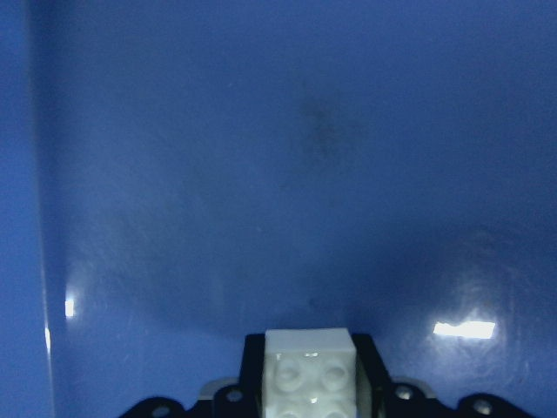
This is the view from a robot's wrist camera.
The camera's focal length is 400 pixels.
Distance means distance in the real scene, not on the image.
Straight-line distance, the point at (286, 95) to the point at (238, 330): 9.1 centimetres.
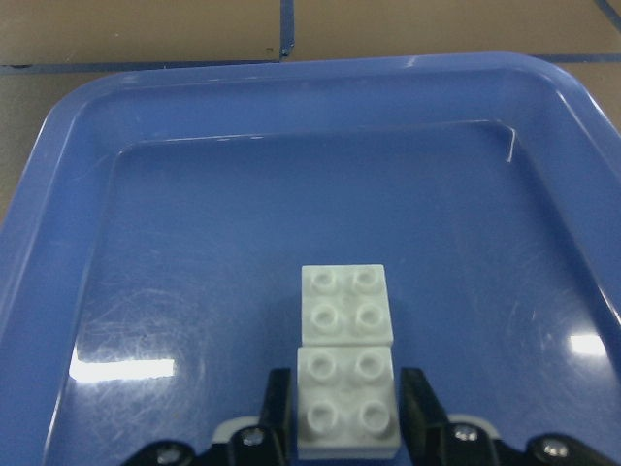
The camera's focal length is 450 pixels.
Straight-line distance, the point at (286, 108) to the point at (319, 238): 7.9 centimetres.
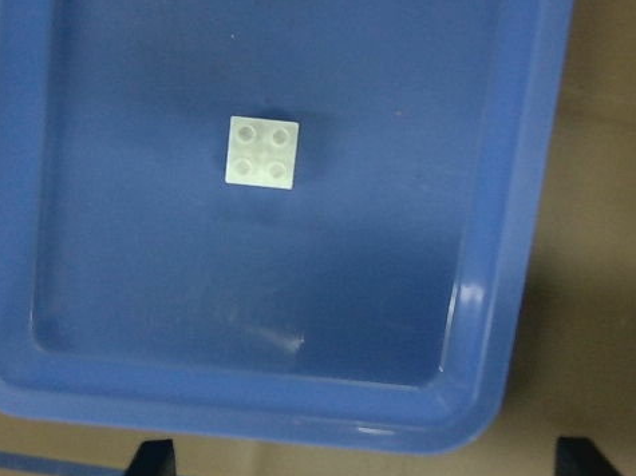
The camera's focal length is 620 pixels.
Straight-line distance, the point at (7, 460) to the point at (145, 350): 10.4 centimetres.
